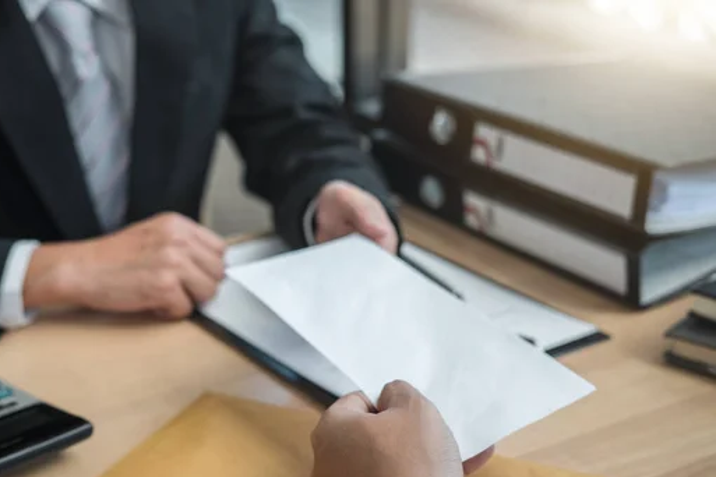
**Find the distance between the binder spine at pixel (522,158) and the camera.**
1181 mm.

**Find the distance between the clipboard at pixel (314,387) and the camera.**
977 mm.

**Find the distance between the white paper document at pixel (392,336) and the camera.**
954 mm.

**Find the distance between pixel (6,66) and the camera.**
1164 mm.

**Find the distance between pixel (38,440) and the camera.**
895 mm.

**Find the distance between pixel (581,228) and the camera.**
1139 mm.

